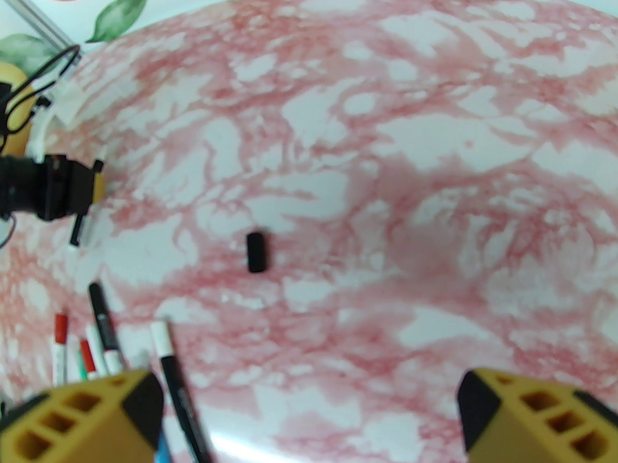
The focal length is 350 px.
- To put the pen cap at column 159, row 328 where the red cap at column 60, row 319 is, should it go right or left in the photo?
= left
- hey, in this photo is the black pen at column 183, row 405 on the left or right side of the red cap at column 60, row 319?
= right
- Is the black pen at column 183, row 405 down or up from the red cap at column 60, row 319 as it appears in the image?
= down
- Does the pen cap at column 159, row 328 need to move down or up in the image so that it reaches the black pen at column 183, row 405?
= down
